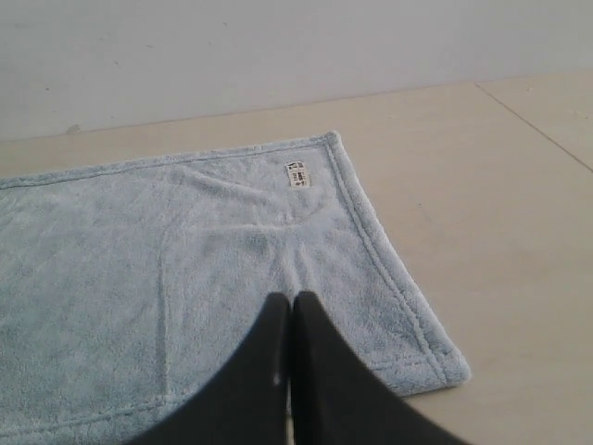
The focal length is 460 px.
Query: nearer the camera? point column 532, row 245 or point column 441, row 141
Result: I'd say point column 532, row 245.
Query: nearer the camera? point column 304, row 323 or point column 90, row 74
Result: I'd say point column 304, row 323.
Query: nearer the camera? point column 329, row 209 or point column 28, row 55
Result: I'd say point column 329, row 209.
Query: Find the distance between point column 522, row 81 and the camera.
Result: I'd say 67.7 centimeters.
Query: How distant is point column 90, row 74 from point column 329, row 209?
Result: The distance is about 38.0 centimeters.
